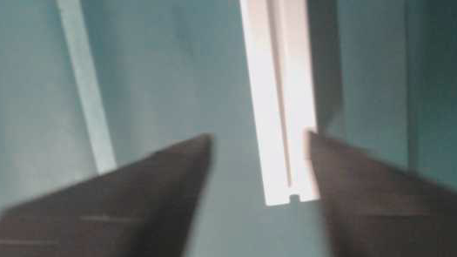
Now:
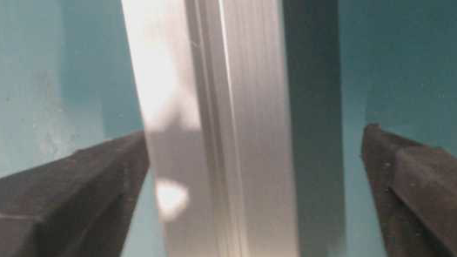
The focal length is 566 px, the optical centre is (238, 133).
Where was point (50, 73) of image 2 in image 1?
[179, 5]
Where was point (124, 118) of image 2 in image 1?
[216, 29]
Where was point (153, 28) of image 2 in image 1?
out of view
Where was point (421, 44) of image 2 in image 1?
out of view
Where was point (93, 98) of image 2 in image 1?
[200, 18]
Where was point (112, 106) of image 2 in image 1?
[210, 22]
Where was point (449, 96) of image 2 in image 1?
[390, 14]
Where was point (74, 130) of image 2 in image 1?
[190, 36]
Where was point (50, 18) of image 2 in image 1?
out of view
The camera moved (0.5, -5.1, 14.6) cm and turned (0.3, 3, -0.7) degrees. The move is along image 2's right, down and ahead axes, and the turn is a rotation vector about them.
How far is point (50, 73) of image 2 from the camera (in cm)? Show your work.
Same point in image 1: (179, 5)
Lens distortion: small
Without the rotation = (179, 5) rotated by (-0.3, -3, 0.7) degrees = (151, 6)
Parallax in x = 151 - 50 = 101 px
Pixels from centre = 151 - 238 = -87 px
Depth = (focal length × move right - pixels from centre × move ahead) / parallax = (566 × 0.5 - (-87) × 14.6) / 101 = (283 - (-1270.2)) / 101 = 1553.2 / 101 = 15.4 cm
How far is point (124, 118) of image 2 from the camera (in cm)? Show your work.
Same point in image 1: (216, 29)
Lens distortion: small
Without the rotation = (216, 29) rotated by (-0.3, -3, 0.7) degrees = (188, 31)
Parallax in y = 31 - 118 = -87 px
Pixels from centre = 31 - 133 = -102 px
Depth = (focal length × move down - pixels from centre × move ahead) / parallax = (566 × (-5.1) - (-102) × 14.6) / (-87) = (-2886.6 - (-1489.2)) / (-87) = -1397.4 / (-87) = 16.1 cm
